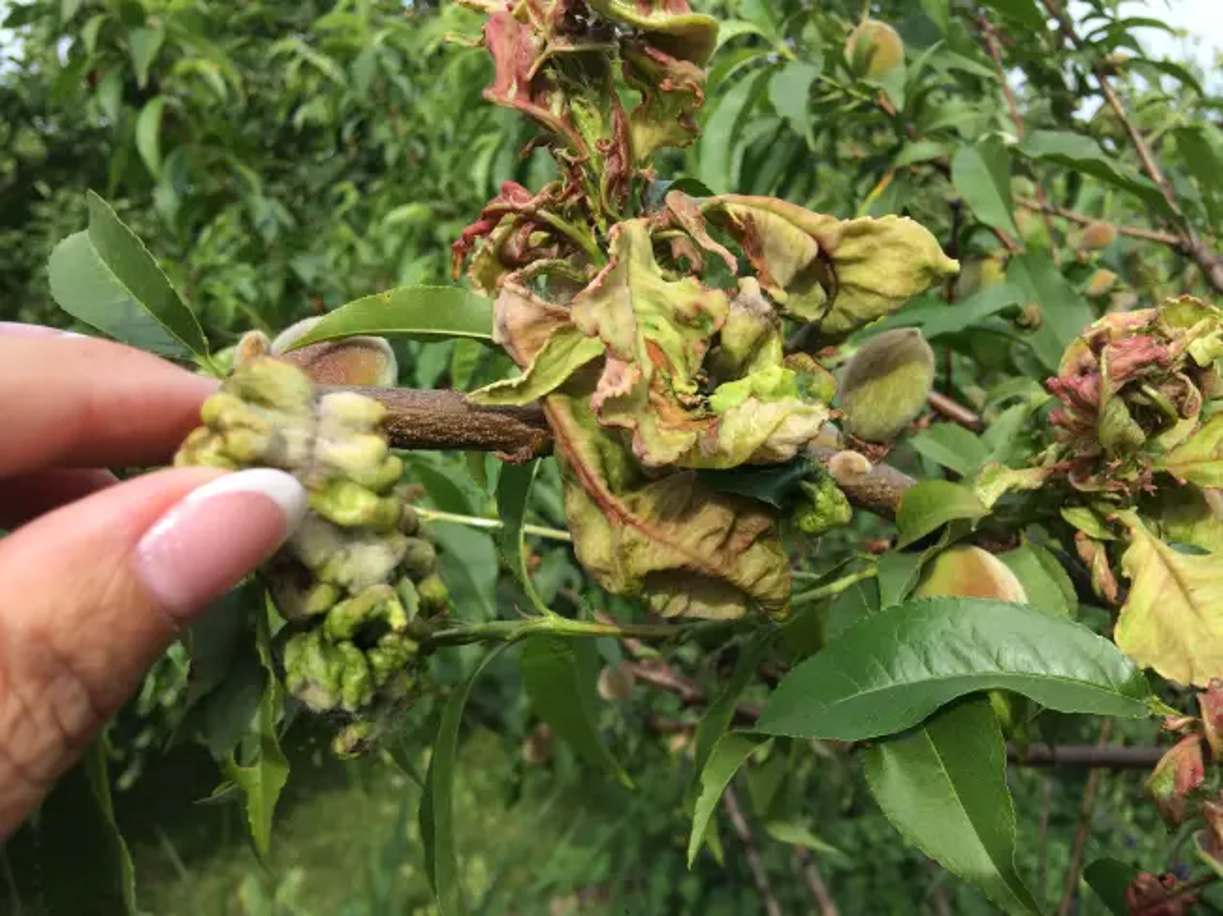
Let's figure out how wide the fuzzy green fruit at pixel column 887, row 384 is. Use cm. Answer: 1.0 cm
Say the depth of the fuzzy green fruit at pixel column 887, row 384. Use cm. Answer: 17.9 cm
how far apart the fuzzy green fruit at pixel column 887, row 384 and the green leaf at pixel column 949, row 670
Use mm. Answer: 41 mm
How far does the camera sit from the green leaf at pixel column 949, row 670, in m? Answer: 0.150 m
